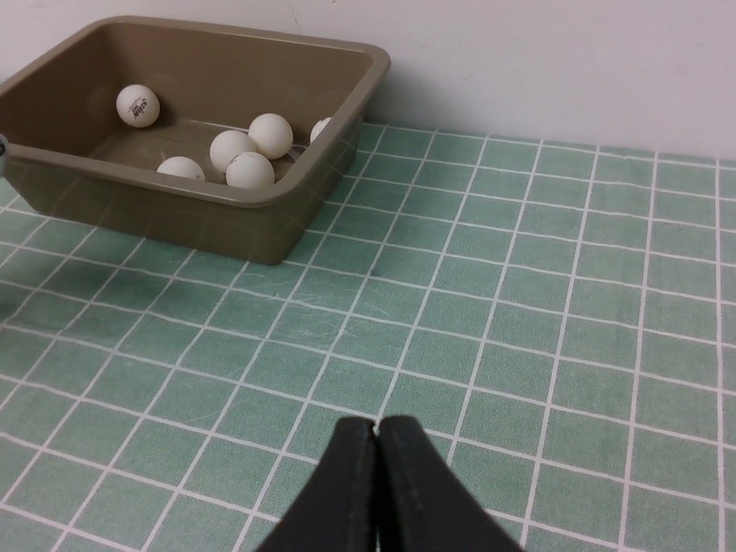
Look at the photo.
> Tell me how far into the scene the point at (192, 116) sits, measured from the camera.
(1) 161.0 centimetres
(2) 106.0 centimetres
(3) 69.8 centimetres
(3) 69.8 centimetres
> How far is the point at (56, 117) from where the picture was taken?
(1) 275.0 centimetres
(2) 63.7 centimetres
(3) 571.3 centimetres
(4) 132.3 centimetres
(2) 63.7 centimetres
> In three-dimensional space, how far apart are the point at (715, 452) and the point at (56, 117)?
(1) 89.4 centimetres
(2) 59.1 centimetres
(2) 59.1 centimetres
> Guess how far the point at (706, 469) is from the lens.
(1) 38.6 centimetres
(2) 27.2 centimetres
(1) 38.6 centimetres
> Measure how far the point at (208, 254) and the point at (470, 165) are from each other.
(1) 24.3 centimetres
(2) 16.3 centimetres
(1) 24.3 centimetres
> Which is nearer to us in this shot, the point at (470, 165) or the point at (334, 398)?
(1) the point at (334, 398)
(2) the point at (470, 165)
(1) the point at (334, 398)
> Please tell me the depth of the point at (715, 452) as seen from the camera.
(1) 39.4 centimetres
(2) 8.6 centimetres
(3) 84.2 centimetres
(4) 18.4 centimetres
(1) 39.4 centimetres
> What's the depth of the point at (208, 254) in this frame?
(1) 79.2 centimetres
(2) 55.4 centimetres
(3) 113.1 centimetres
(2) 55.4 centimetres
